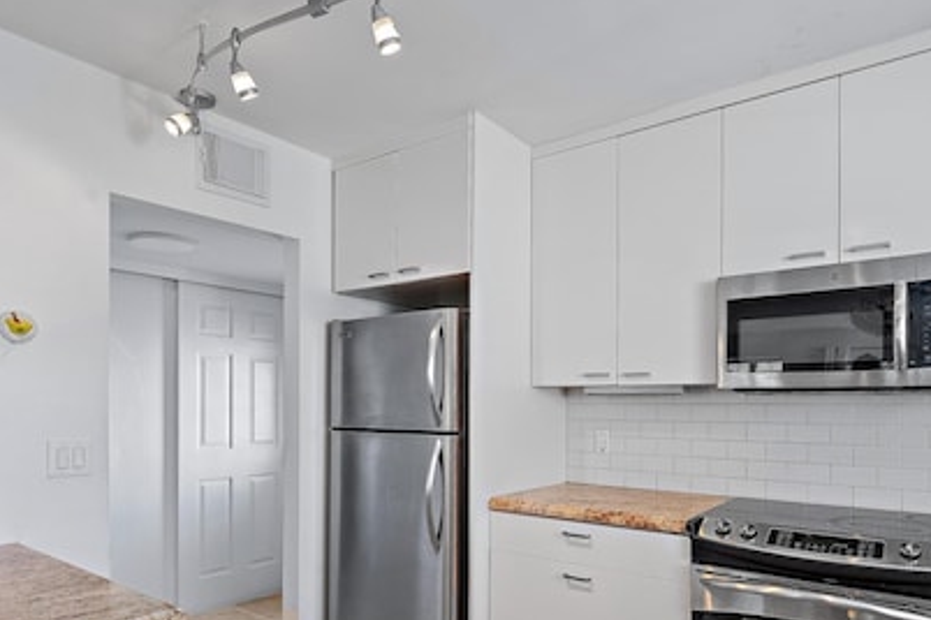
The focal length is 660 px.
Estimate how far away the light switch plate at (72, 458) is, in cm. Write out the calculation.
Edge pixels: (46, 458), (92, 458)
Physical size ≈ 15.0 cm
Size in the image = 92 - 46 = 46 px
Depth = focal length · physical size / size in the image = 660 · 15.0 / 46 = 215.2 cm
